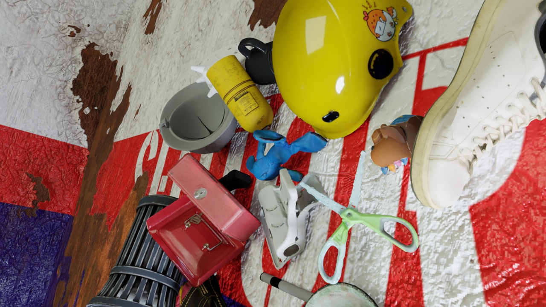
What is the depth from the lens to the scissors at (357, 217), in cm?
48.5
